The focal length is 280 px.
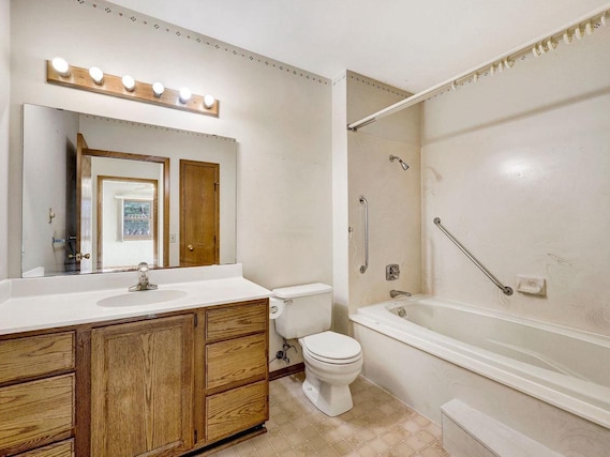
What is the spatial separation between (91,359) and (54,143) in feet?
3.87

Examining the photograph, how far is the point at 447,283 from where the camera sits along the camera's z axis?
2.60 metres

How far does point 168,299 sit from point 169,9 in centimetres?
175

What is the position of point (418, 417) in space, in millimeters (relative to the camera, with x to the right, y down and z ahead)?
(720, 1211, 1793)

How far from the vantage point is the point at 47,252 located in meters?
1.44

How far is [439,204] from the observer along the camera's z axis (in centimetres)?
266

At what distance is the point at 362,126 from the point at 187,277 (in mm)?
1815

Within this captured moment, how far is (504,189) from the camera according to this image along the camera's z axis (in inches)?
87.4

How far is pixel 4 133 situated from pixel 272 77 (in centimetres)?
167

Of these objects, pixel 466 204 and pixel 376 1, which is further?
pixel 466 204

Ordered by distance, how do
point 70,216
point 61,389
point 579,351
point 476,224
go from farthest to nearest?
point 476,224, point 579,351, point 70,216, point 61,389

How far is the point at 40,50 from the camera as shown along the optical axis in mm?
1410

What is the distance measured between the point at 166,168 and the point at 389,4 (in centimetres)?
170

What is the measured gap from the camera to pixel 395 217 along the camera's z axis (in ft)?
8.53

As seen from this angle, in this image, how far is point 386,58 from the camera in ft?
7.20

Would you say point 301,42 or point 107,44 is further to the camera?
point 301,42

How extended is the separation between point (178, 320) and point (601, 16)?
2186 millimetres

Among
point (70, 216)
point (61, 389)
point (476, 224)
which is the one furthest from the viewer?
point (476, 224)

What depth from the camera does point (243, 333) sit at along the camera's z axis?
1.49 meters

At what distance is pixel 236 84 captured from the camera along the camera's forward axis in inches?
79.3

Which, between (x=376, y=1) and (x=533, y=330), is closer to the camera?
(x=376, y=1)

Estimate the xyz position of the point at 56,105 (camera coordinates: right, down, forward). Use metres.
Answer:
(-1.36, -0.67, 1.45)

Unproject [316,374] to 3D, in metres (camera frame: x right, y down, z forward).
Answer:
(0.07, 0.94, 1.78)
